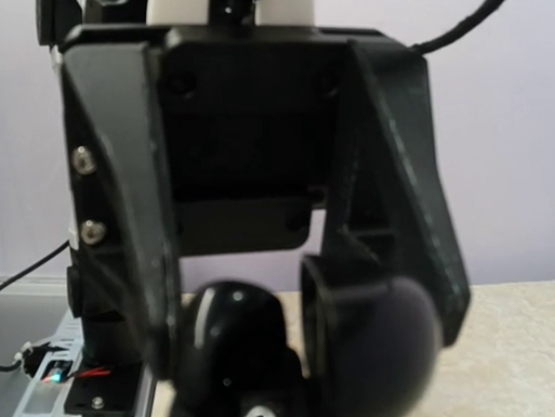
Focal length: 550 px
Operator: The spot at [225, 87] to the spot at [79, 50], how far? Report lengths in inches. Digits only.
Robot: 1.5
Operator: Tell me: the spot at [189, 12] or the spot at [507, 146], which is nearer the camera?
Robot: spot at [189, 12]
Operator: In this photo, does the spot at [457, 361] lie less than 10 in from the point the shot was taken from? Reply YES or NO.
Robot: NO
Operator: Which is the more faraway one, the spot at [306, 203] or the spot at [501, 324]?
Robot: spot at [501, 324]
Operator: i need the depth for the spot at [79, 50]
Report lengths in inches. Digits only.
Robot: 4.8
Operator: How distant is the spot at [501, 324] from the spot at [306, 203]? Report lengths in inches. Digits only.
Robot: 23.9
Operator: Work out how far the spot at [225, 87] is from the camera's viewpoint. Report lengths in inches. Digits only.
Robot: 5.5
